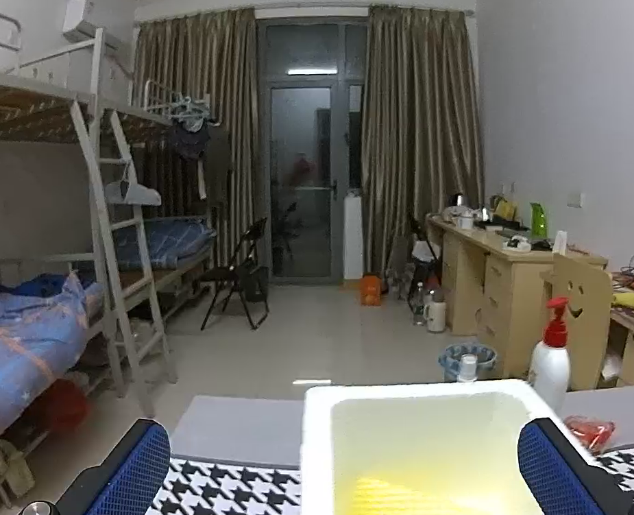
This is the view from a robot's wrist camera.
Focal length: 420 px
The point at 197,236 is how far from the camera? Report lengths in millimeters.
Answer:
Roughly 3485 mm from the viewpoint.
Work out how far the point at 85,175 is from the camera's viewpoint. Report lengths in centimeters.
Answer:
312.9 cm or so.
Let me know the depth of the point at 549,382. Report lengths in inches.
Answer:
Maybe 15.1 in.
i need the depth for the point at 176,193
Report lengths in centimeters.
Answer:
That's 386.1 cm.
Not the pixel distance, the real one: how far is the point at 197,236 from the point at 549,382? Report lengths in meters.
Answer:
roughly 3.362 m
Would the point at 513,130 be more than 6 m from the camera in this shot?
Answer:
No.
